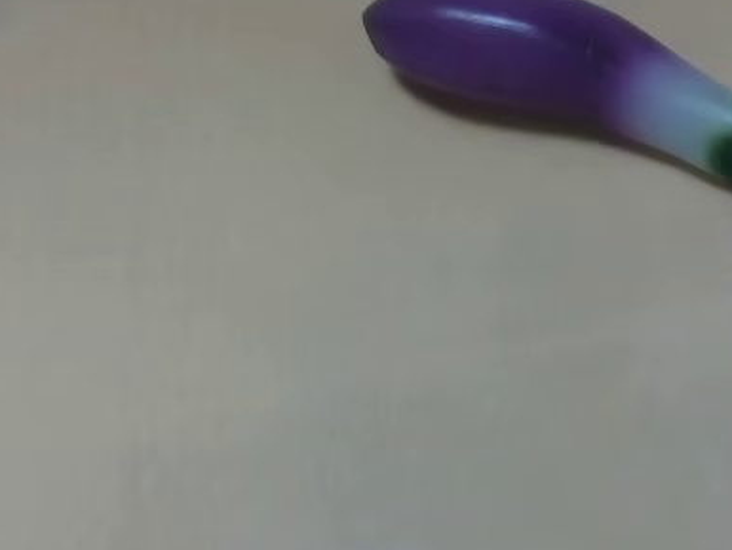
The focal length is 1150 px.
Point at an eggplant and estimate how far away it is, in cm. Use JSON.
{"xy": [525, 48], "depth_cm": 47.1}
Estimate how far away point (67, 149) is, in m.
0.536
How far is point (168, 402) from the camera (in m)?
0.451
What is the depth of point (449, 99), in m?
0.525
